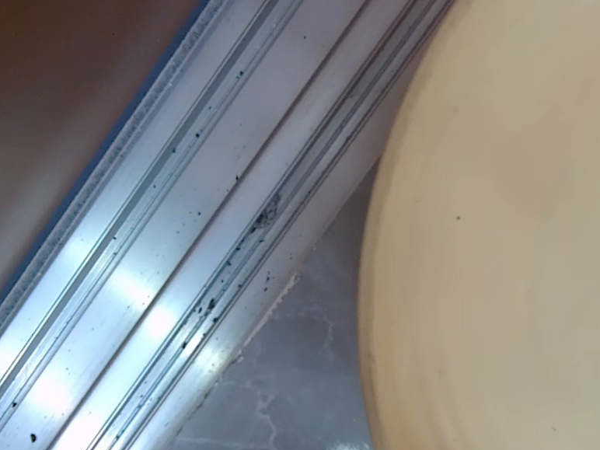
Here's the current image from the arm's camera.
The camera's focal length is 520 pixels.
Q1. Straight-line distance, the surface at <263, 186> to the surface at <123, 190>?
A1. About 3.7 cm apart.

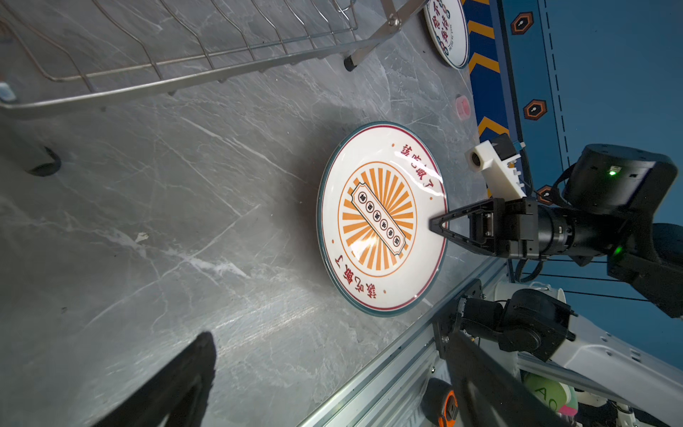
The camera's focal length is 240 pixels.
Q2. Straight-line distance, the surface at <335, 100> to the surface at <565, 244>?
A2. About 32.4 cm apart.

